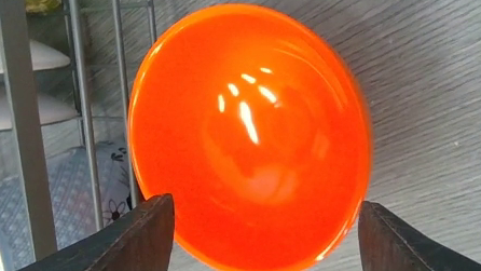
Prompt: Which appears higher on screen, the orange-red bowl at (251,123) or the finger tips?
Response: the orange-red bowl at (251,123)

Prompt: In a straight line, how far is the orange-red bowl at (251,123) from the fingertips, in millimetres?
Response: 72

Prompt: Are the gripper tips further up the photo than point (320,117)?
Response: no

